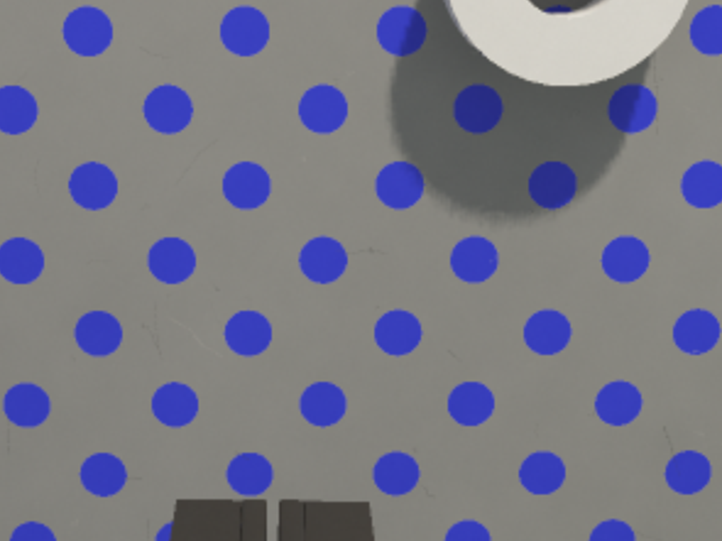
Need depth of pixel (488, 272) from the camera. Answer: About 431 mm
Estimate how far from the lens pixel (189, 326) is. Answer: About 431 mm
How far off is pixel (189, 326) from pixel (488, 272)? Answer: About 92 mm
What distance separates pixel (1, 498) from the camera? Answer: About 442 mm
what depth is pixel (605, 483) at Answer: About 448 mm
